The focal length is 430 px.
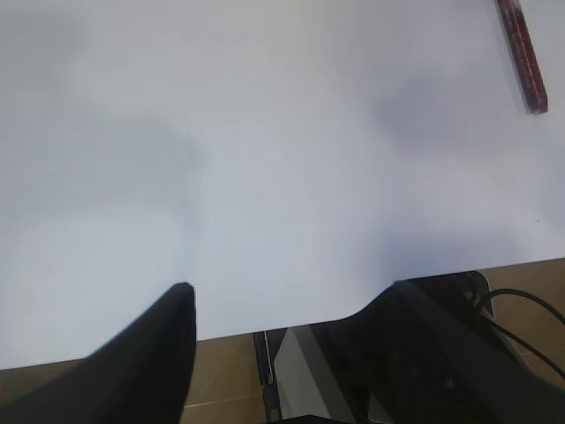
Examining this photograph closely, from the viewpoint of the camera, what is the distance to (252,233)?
1.139ft

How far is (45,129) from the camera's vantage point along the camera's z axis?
332mm

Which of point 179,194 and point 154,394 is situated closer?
point 154,394

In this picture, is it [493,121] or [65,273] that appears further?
[493,121]

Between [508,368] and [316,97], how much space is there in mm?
296

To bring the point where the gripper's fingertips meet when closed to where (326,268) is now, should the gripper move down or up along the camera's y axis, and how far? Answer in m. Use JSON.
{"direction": "down", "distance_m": 0.026}

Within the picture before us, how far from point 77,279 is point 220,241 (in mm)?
112

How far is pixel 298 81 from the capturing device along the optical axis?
350mm

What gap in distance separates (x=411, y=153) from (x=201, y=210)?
177 mm

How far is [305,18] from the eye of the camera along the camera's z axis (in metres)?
0.35

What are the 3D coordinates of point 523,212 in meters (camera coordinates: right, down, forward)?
(0.202, 0.012, 0.367)

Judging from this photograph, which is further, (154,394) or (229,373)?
(229,373)

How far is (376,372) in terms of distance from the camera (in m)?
0.64

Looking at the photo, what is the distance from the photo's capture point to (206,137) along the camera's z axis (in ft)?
1.13

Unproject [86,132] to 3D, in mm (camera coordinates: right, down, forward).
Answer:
(-150, -51, 335)

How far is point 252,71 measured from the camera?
34.7 cm

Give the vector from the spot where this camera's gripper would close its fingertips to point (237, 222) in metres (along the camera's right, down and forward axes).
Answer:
(-0.039, -0.013, 0.225)

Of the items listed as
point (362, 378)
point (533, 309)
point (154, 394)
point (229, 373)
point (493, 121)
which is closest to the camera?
point (154, 394)

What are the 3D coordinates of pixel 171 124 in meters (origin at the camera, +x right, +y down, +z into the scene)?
(-0.087, -0.058, 0.341)

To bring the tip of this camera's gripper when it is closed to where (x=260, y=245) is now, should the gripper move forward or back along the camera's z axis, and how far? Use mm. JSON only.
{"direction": "forward", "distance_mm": 227}

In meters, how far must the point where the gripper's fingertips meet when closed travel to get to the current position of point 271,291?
0.23

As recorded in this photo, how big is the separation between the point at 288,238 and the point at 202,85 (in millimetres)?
139

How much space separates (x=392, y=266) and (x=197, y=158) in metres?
0.18

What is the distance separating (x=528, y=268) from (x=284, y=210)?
3.784ft

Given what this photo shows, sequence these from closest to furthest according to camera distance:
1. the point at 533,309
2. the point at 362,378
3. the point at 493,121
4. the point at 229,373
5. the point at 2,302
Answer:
1. the point at 2,302
2. the point at 493,121
3. the point at 362,378
4. the point at 229,373
5. the point at 533,309

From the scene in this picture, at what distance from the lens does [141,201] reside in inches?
13.35

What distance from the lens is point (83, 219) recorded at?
335mm
